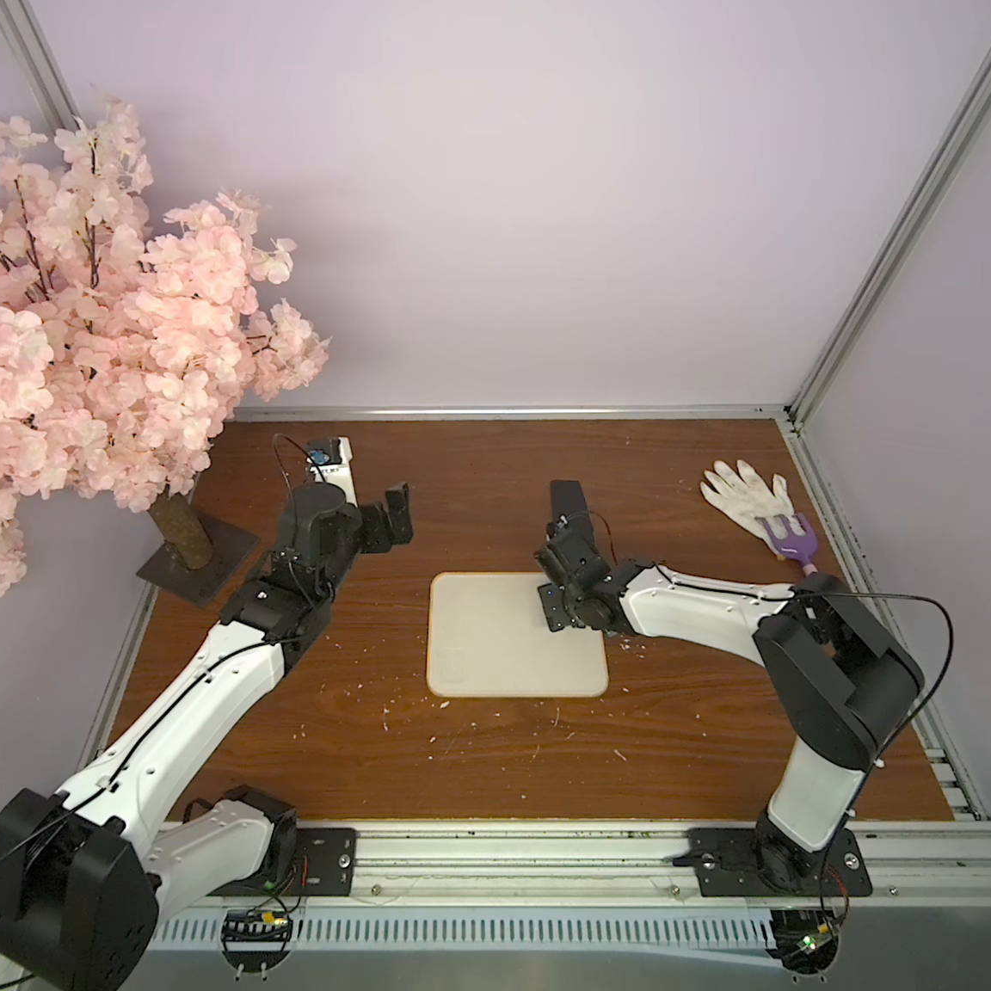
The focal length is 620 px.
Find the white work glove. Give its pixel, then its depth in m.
(736, 495), 1.103 m
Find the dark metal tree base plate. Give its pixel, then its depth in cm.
(164, 570), 102.4 cm
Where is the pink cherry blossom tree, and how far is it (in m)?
(153, 326), 0.652 m
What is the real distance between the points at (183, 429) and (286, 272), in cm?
20.7
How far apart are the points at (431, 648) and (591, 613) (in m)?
0.32
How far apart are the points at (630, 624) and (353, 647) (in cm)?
44.3
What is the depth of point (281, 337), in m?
0.81
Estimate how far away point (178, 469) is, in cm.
73.7
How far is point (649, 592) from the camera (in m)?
0.64
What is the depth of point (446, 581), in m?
0.99
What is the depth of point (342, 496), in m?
0.61
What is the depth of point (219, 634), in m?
0.54
